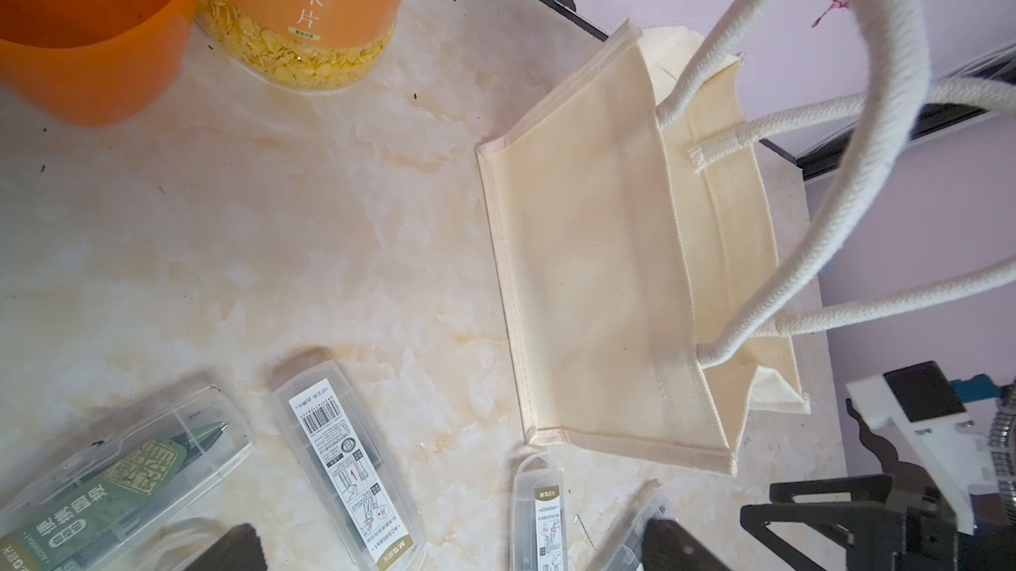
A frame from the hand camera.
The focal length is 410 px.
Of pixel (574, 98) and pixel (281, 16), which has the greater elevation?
Pixel (574, 98)
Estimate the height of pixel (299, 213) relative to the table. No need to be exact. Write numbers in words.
Zero millimetres
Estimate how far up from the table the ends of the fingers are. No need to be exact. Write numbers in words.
One hundred seventy-five millimetres
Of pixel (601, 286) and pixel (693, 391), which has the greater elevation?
Pixel (693, 391)
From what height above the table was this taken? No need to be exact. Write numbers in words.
Two hundred sixty-six millimetres
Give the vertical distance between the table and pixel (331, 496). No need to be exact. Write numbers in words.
Sixteen millimetres
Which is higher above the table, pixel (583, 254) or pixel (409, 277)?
Pixel (583, 254)
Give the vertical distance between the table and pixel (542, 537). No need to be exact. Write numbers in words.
Eighteen millimetres
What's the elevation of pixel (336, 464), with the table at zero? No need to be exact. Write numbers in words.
Nineteen millimetres
